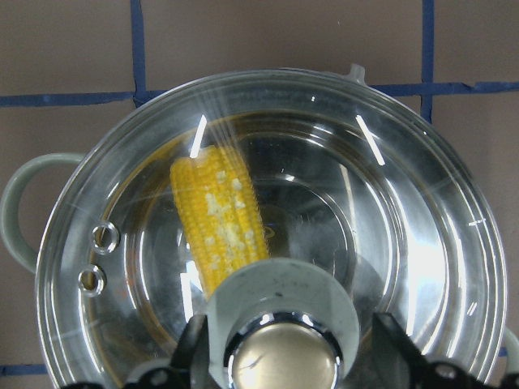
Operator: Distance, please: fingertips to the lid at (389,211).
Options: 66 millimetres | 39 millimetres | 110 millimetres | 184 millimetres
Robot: 110 millimetres
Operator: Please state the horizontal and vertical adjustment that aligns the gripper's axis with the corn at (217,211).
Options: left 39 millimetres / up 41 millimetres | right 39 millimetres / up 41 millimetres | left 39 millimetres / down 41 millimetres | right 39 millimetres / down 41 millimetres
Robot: left 39 millimetres / up 41 millimetres
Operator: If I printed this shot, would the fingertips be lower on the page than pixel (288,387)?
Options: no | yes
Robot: no
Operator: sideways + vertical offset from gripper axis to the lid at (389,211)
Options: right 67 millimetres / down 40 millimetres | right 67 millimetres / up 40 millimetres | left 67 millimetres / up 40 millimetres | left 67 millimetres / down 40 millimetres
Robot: right 67 millimetres / up 40 millimetres
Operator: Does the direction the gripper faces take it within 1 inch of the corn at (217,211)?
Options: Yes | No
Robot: No
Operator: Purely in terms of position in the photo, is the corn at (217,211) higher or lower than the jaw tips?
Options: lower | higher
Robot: higher
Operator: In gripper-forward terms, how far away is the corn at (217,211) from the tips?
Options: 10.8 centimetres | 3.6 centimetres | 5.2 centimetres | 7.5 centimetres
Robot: 7.5 centimetres
